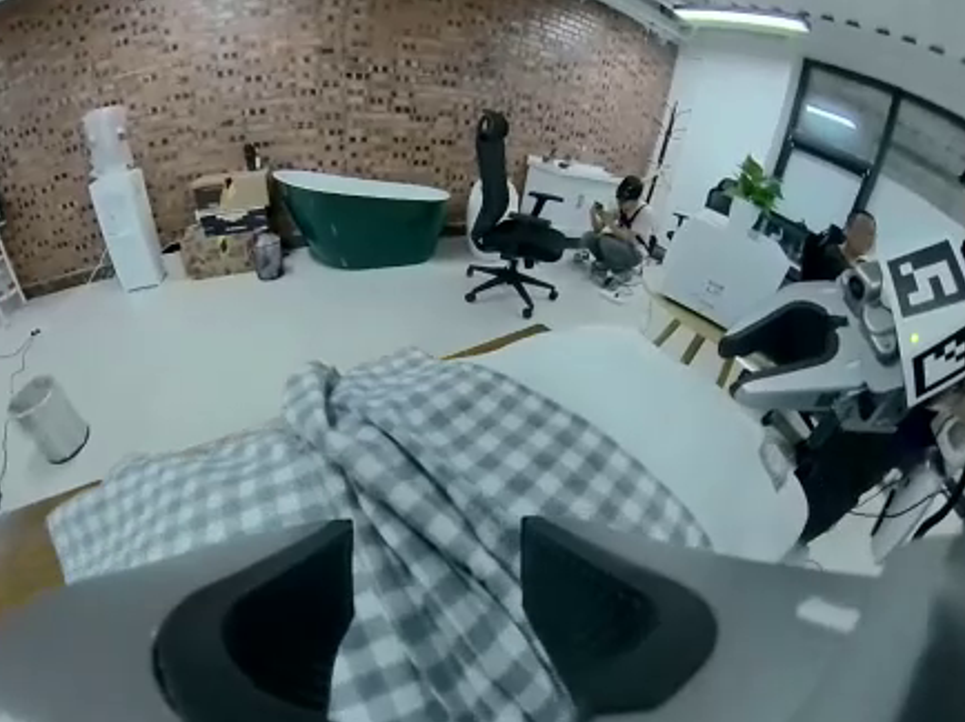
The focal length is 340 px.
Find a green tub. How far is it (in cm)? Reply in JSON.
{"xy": [356, 225], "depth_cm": 211.2}
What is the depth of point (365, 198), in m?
2.01
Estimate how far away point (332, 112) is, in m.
2.09
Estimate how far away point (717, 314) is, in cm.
78.8
